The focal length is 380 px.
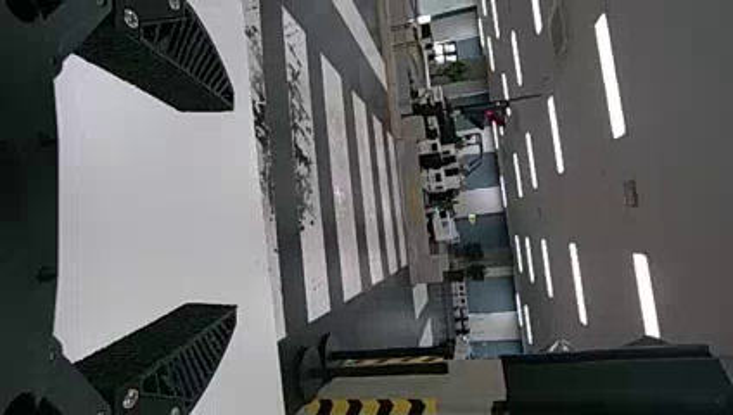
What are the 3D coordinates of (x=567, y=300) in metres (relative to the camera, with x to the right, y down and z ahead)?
(3.431, 1.654, 6.555)

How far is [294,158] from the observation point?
2.597 meters

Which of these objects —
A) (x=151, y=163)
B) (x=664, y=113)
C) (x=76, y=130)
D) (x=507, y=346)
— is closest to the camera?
(x=76, y=130)

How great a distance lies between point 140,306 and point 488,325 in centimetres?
1471.5

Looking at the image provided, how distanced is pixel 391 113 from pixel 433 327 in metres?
5.009

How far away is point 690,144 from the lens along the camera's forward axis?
2.637 meters

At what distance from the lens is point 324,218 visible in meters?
2.983

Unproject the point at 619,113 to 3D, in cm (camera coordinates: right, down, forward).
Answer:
(243.5, -91.3, 366.7)

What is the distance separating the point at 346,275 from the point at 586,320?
427.3 cm

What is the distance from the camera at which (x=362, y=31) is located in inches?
204.79

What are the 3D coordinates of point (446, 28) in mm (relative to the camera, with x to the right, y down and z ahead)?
(2807, -6692, 14094)

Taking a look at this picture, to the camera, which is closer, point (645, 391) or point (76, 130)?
point (76, 130)

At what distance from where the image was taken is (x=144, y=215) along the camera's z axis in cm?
42.9

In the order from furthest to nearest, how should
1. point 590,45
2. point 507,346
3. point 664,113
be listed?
point 507,346 > point 590,45 > point 664,113

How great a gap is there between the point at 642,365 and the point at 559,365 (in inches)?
10.87

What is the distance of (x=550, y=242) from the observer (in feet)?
24.574

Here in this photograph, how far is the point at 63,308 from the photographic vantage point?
1.092ft

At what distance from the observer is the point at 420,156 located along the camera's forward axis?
9224 millimetres

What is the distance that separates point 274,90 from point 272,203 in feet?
2.484

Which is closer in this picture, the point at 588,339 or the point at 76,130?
the point at 76,130

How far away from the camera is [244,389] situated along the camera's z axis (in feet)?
1.836

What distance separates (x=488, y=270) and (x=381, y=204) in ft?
34.098

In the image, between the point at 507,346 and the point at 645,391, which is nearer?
the point at 645,391
